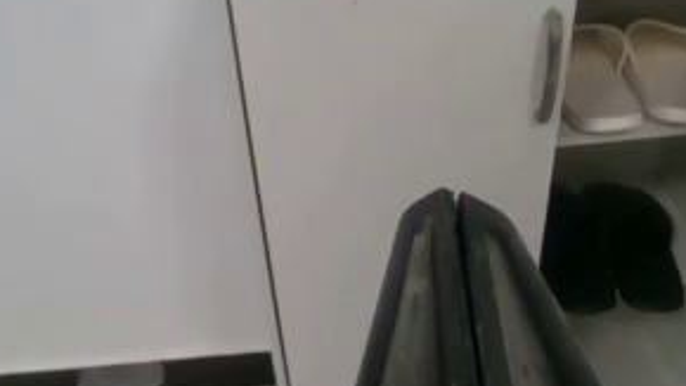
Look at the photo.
Prompt: Report the point-to-point distance between the spot at pixel column 403, row 53 and the spot at pixel column 140, row 325. (Unit: centimetres) Format: JSON
Response: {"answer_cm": 63.9}

Prompt: how far away is the spot at pixel column 635, row 266 from the camera in this shot
(Unit: centimetres) Format: JSON
Response: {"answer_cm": 78.3}

Prompt: Range to the spot at pixel column 140, row 325? (Unit: centimetres) Format: JSON
Response: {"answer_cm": 103.6}

Prompt: Which of the spot at pixel column 83, row 368 and the spot at pixel column 410, row 178 is at the front, depth-wise? Format: JSON
Response: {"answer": "spot at pixel column 410, row 178"}

Prompt: Is the spot at pixel column 372, row 72 further away from the camera than the spot at pixel column 10, row 344? Format: JSON
Response: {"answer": false}

Prompt: What's the spatial distance between the spot at pixel column 83, row 368 and the spot at pixel column 410, row 178? (Unit: centimetres) Format: JSON
Response: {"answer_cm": 66.0}

Prompt: How far does the spot at pixel column 10, row 344 sit from the spot at pixel column 635, row 266? (Unit: centimetres) Format: JSON
Response: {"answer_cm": 79.5}

Prompt: How far is the spot at pixel column 403, row 53 from where the picture was taken? (Unit: centimetres) Format: JSON
Response: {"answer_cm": 55.0}

